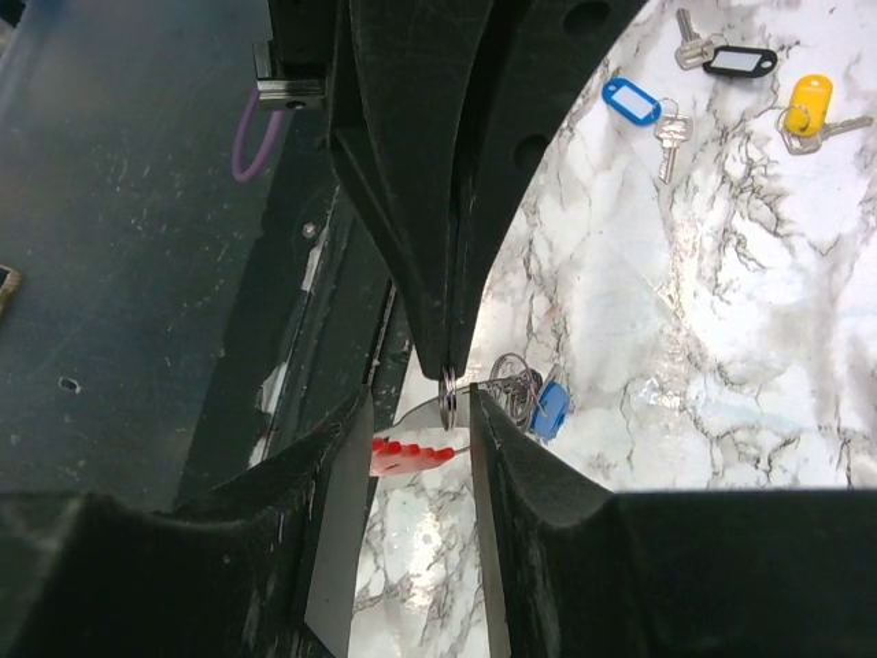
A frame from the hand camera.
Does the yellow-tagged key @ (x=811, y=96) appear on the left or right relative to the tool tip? Right.
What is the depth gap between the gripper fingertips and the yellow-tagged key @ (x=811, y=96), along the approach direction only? 10.5 inches.
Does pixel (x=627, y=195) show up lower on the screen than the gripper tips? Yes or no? No.
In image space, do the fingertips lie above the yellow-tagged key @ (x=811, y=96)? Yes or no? No.
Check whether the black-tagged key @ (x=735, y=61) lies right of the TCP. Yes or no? Yes.
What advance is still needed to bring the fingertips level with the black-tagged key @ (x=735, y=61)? 11.9 inches.
